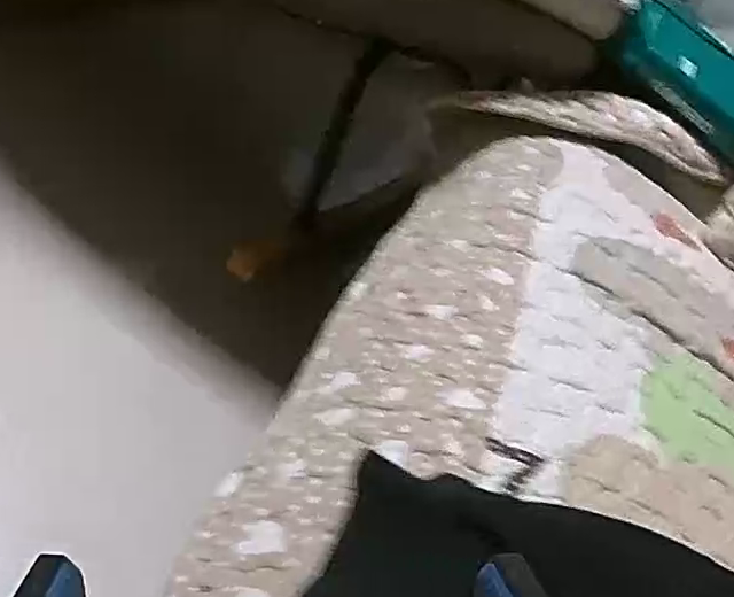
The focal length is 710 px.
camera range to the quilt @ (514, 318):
33.1 cm
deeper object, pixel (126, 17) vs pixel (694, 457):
pixel (126, 17)
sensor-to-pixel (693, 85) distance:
52.1 cm
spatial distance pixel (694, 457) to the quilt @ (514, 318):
11.2 cm
